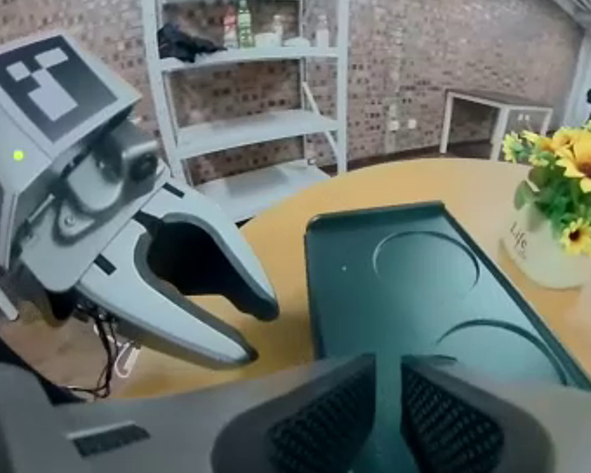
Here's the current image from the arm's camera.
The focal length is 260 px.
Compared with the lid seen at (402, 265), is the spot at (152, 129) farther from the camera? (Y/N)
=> Y.
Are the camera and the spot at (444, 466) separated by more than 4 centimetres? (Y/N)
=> Y.
